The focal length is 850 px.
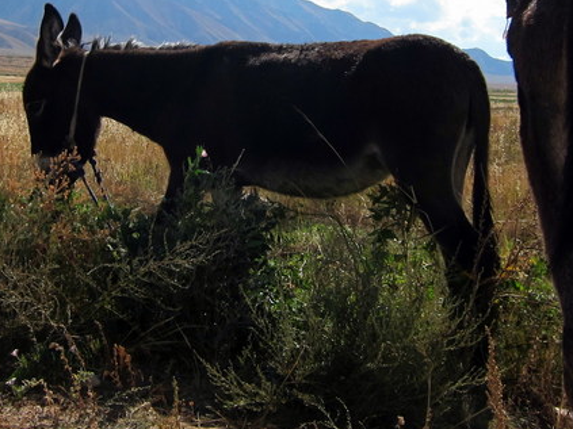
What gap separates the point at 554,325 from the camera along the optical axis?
4919 mm

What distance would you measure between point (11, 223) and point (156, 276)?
1.02 meters

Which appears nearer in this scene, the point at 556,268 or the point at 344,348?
the point at 556,268

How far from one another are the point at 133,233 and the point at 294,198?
2.14 m

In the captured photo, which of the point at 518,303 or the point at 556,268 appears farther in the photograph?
the point at 518,303

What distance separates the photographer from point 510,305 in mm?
5092

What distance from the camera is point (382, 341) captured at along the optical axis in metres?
4.23

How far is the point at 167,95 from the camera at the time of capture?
23.3 ft

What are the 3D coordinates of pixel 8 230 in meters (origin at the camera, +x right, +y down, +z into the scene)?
(-1.66, 0.10, 4.98)

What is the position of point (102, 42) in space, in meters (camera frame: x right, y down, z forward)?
(-1.75, -1.64, 7.98)

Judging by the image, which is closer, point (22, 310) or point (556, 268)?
point (556, 268)

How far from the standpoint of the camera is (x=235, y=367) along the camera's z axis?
4.72 meters

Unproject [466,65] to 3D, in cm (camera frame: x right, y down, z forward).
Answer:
(117, -98, 569)

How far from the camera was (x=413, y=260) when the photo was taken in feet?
16.3

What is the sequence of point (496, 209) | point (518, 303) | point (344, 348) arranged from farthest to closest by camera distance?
point (496, 209) → point (518, 303) → point (344, 348)

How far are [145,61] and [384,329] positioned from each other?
3.99 m

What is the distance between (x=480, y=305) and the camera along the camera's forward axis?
193 inches

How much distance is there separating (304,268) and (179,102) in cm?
223

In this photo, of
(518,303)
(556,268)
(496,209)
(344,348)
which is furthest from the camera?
(496,209)

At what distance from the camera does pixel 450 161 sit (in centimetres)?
554

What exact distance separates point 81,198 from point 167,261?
2242 millimetres

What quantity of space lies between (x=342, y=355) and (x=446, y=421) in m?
0.60

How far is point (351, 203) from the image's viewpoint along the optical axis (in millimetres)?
9259
